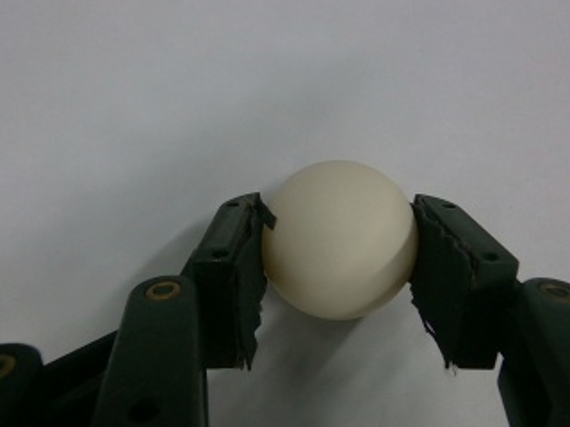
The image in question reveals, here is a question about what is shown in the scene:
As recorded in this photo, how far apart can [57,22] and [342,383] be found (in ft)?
0.524

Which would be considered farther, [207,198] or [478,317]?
[207,198]

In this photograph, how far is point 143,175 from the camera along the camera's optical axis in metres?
0.128

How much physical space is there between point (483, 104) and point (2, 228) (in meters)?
0.169

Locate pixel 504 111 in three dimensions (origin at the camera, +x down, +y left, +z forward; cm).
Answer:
(-3.9, -8.3, 14.2)

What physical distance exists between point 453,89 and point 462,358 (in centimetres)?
11.0

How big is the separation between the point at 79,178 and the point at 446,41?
0.473ft

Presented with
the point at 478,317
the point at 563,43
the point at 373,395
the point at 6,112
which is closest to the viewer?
the point at 478,317

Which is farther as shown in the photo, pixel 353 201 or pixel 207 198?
pixel 207 198

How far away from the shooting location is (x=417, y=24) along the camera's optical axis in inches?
6.01

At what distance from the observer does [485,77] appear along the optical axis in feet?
0.480

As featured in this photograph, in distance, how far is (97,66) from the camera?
0.140 metres

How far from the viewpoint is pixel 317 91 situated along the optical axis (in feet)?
0.462

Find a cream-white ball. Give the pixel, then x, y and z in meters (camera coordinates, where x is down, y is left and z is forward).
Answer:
[339,241], at (0.005, -0.010, 0.074)

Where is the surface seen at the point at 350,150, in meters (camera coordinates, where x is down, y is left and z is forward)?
(-0.022, -0.023, 0.134)

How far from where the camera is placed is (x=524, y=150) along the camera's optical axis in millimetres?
137

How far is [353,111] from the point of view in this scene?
0.139 m

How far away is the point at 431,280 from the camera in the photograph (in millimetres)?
77
